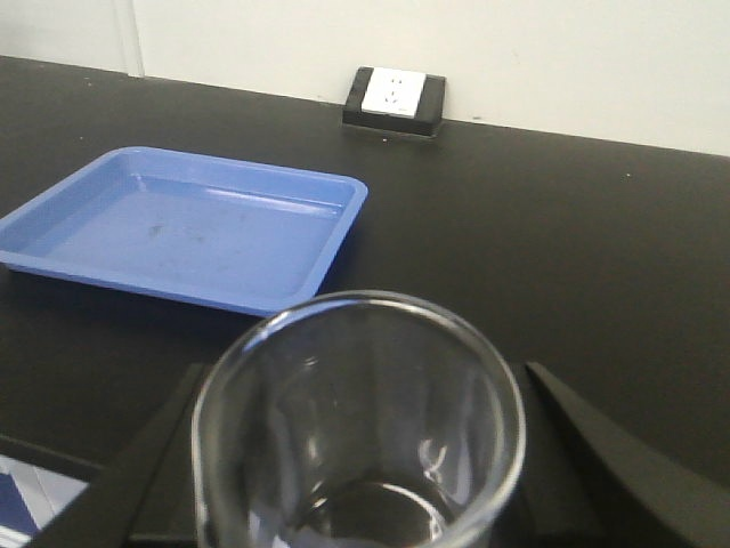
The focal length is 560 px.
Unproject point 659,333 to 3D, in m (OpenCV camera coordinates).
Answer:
(0.259, 0.069, 0.497)

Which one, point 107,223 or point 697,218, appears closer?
point 107,223

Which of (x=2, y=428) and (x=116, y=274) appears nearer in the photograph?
(x=2, y=428)

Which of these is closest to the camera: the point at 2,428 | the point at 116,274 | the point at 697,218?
the point at 2,428

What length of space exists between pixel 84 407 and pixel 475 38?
29.07 inches

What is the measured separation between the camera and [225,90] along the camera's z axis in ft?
3.31

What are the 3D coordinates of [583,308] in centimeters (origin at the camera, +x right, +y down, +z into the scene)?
(20.3, 5.0, 52.3)

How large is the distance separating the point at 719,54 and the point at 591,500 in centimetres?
90.1

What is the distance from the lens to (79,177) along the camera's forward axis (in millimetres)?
636

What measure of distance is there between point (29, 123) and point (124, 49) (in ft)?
0.92

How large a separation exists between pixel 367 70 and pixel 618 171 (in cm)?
41.6

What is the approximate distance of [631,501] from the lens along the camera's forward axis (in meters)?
0.07

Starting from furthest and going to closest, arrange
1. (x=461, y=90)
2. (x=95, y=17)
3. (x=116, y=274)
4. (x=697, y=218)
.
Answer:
(x=95, y=17) → (x=461, y=90) → (x=697, y=218) → (x=116, y=274)

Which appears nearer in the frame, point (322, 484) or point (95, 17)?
point (322, 484)

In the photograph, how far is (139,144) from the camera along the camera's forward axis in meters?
0.80

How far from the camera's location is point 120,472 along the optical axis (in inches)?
3.18

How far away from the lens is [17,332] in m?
0.46

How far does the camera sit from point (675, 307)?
0.53 metres

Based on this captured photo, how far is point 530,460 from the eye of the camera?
0.09 meters

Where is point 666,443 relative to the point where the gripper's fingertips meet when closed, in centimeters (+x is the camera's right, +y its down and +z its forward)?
(21.2, 10.2, 27.7)

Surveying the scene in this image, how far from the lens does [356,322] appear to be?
116 millimetres

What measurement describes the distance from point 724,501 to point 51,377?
455 mm

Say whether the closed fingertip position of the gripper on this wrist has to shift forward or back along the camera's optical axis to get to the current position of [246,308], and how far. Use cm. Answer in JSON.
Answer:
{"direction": "forward", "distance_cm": 34.0}

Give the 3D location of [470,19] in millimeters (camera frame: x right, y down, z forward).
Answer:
(161, -356, 857)

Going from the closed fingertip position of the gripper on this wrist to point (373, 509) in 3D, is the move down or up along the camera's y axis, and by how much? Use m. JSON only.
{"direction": "down", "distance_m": 0.023}

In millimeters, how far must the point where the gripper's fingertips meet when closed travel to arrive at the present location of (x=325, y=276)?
428

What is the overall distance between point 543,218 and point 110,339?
47.9cm
